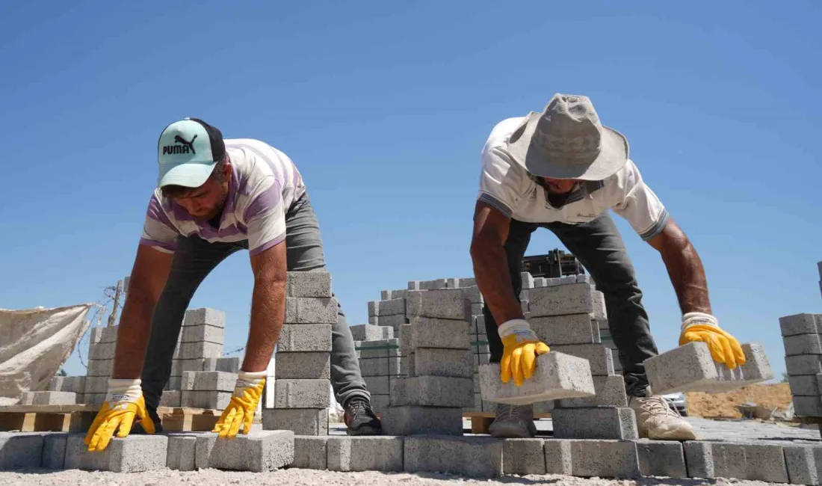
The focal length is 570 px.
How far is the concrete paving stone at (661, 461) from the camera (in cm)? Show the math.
Edges: (638, 459), (684, 459)
Real size ≈ 25.7 cm
Size in the image = 684 - 638 = 46 px
Distance from the camera = focal length × real size / size in the image = 570 × 25.7 / 46 = 318.5 cm
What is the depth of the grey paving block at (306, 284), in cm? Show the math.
Edges: (286, 284), (331, 284)
Real size ≈ 32.6 cm
Size in the image = 331 - 286 = 45 px
Distance from the camera = focal length × real size / size in the image = 570 × 32.6 / 45 = 412.9 cm
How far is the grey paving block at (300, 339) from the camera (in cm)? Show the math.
Edges: (279, 337), (331, 337)
Real size ≈ 37.7 cm
Size in the image = 331 - 279 = 52 px
Distance from the camera = focal length × real size / size in the image = 570 × 37.7 / 52 = 413.2 cm
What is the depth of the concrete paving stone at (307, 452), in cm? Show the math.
Edges: (293, 452), (327, 452)
Real size ≈ 20.8 cm
Size in the image = 327 - 293 = 34 px
Distance from the camera = focal length × real size / size in the image = 570 × 20.8 / 34 = 348.7 cm
